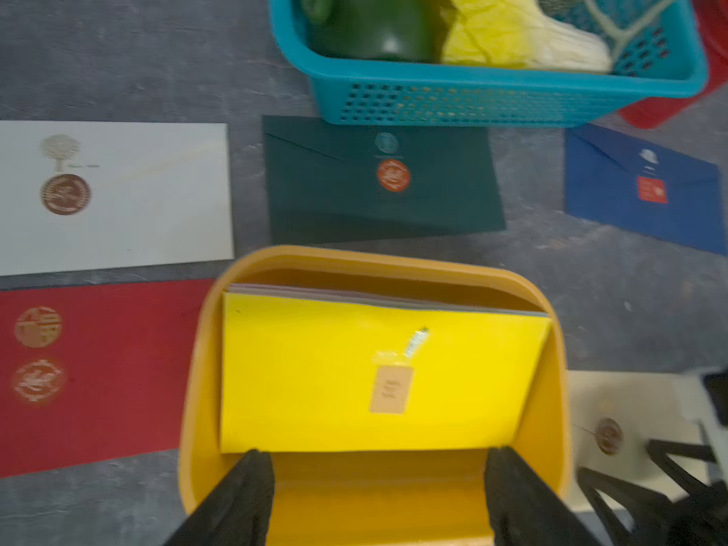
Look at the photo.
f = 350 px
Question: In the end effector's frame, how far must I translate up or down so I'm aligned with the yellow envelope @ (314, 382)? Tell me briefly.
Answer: You'd move 7.4 cm down.

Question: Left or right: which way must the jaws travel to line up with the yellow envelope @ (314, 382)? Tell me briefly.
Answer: The answer is left.

